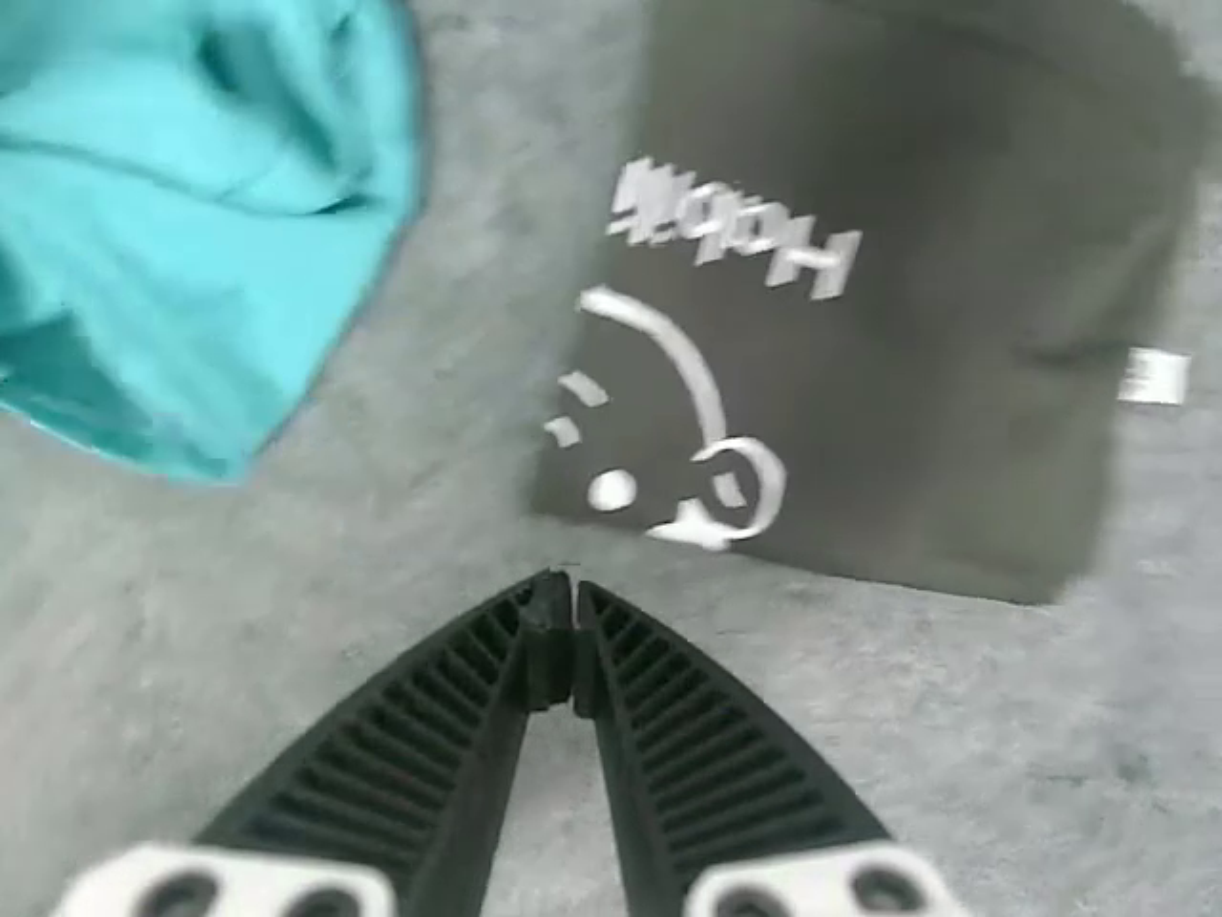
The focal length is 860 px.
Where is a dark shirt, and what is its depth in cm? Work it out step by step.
Position in the image: (900, 325)
Opposite edges: (605, 229), (1160, 316)
Size in pixels = sqrt((1160 - 605)^2 + (316 - 229)^2) = 562 px
True size: about 15.7 cm
Depth = focal length * true size / size in pixels = 860 * 15.7 / 562 = 24.0 cm
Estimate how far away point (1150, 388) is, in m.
0.241
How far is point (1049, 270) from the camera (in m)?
0.234
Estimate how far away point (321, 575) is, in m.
0.256
